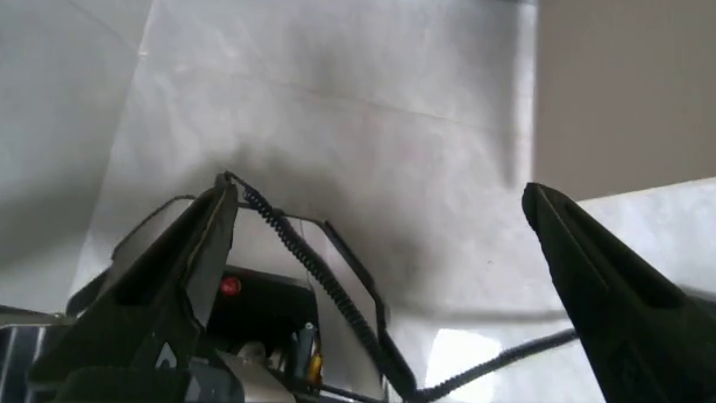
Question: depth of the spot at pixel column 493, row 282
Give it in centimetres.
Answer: Roughly 72.9 cm.

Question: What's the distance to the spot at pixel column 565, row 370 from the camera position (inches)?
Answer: Approximately 27.3 in.

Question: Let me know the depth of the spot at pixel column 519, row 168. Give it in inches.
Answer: I'd say 29.8 in.

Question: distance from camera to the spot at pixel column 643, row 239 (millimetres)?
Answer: Close to 714 mm.

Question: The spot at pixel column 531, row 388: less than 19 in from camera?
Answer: no

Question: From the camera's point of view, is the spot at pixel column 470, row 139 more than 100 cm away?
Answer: no

